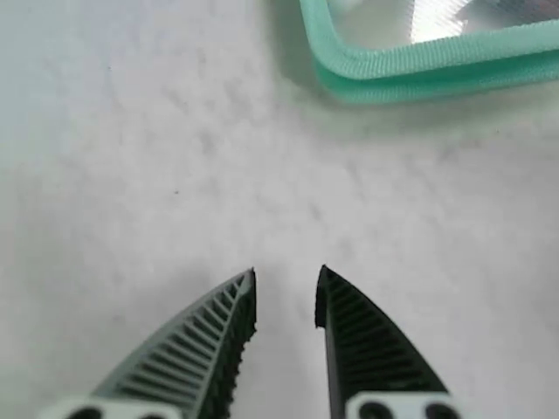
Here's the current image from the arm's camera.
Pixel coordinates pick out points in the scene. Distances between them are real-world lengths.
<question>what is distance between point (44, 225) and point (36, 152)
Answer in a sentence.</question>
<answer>Measured in 3D, the distance from point (44, 225) to point (36, 152) is 3.6 centimeters.</answer>
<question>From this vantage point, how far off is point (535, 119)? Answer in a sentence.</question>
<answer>Looking through the camera, point (535, 119) is about 17.6 centimeters away.</answer>
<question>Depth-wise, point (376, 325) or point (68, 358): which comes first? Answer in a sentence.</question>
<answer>Of point (376, 325) and point (68, 358), the shallower in depth is point (376, 325).</answer>
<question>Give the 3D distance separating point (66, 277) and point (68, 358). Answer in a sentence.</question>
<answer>The Euclidean distance from point (66, 277) to point (68, 358) measures 3.6 centimeters.</answer>
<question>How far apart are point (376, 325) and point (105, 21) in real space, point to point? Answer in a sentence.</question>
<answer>As the crow flies, point (376, 325) to point (105, 21) is 18.5 centimeters.</answer>
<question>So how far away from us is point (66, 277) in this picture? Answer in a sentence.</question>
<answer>Point (66, 277) has a depth from the camera of 18.4 centimeters.</answer>
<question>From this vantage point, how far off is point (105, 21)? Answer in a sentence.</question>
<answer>The camera depth at point (105, 21) is 19.3 centimeters.</answer>
